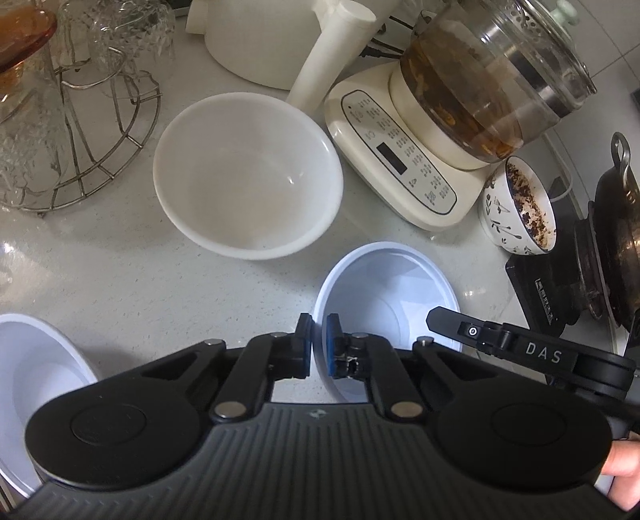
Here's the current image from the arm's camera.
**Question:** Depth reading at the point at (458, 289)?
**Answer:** roughly 27.7 cm

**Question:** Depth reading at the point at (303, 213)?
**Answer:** roughly 20.2 cm

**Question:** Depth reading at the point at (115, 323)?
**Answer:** roughly 15.4 cm

